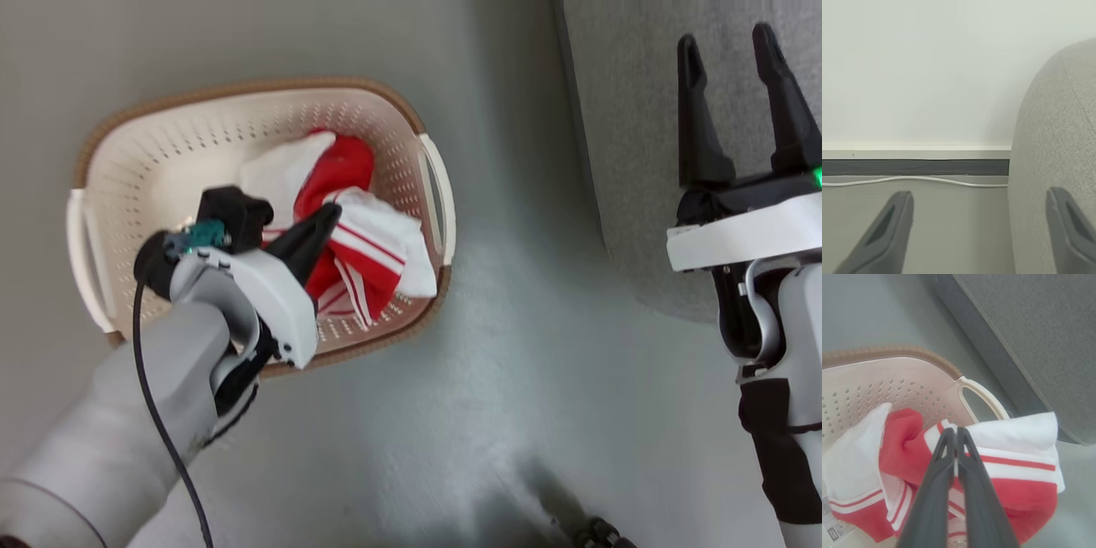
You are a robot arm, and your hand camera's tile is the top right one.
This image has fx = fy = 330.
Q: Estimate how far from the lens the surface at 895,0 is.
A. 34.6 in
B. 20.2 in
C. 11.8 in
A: B
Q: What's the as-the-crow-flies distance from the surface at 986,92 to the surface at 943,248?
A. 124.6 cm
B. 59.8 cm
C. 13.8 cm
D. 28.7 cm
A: D
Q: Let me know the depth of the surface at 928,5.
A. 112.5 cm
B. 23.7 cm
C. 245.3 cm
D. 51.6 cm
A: D
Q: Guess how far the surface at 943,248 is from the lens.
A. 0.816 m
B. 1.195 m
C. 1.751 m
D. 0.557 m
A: D
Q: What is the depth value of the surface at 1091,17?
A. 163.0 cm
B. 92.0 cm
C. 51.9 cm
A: C
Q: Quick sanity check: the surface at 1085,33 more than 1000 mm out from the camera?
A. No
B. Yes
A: A
